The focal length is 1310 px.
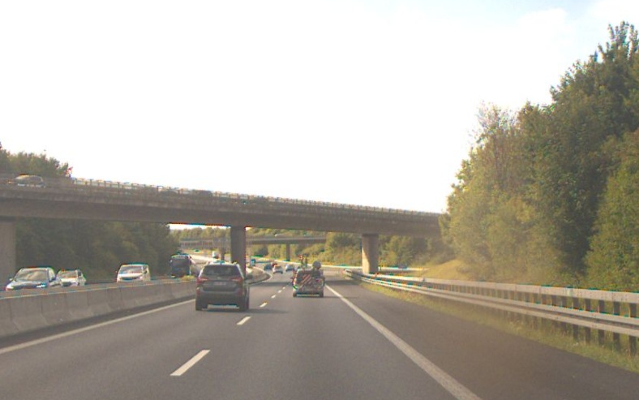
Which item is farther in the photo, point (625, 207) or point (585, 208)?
point (585, 208)

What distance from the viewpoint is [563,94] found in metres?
52.5

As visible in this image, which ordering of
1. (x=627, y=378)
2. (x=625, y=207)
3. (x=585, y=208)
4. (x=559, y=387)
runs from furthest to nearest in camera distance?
(x=585, y=208)
(x=625, y=207)
(x=627, y=378)
(x=559, y=387)

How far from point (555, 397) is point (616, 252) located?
963 inches

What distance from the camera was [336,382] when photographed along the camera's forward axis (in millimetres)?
18181

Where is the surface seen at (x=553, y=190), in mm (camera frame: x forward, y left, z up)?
(45482, -8127, 311)

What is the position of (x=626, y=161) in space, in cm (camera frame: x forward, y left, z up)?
(4014, -941, 110)

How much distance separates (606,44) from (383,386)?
37.3 m

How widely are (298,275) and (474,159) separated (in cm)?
1157

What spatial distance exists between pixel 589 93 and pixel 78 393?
38.3 metres

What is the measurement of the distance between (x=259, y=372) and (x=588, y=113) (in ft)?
90.2

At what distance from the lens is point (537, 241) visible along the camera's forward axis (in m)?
53.2

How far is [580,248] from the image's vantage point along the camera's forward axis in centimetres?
4501

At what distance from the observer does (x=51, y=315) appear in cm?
3383

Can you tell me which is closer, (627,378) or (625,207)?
(627,378)

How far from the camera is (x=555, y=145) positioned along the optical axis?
45414mm

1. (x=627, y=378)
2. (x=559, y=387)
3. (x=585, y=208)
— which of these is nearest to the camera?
(x=559, y=387)

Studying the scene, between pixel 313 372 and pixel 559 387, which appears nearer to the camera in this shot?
pixel 559 387

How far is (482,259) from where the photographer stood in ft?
228

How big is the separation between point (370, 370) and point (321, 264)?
54.0m

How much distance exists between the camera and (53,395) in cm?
1603

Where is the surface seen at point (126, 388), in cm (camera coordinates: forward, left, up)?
(1694, 250, -233)

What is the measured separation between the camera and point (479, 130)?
73.2 m
